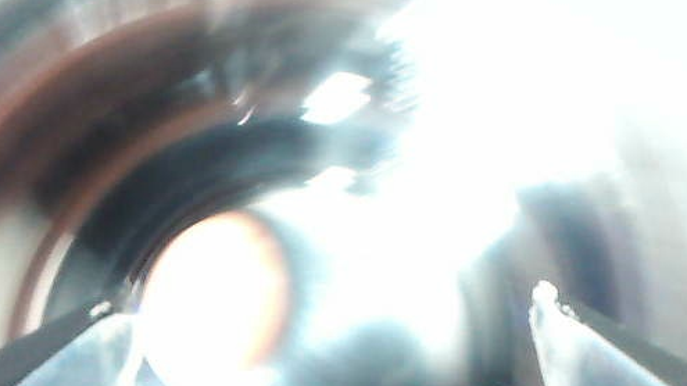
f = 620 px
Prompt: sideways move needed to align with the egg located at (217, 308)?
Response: Left 4.9 cm

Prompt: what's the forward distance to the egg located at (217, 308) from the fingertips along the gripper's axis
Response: 10.5 cm

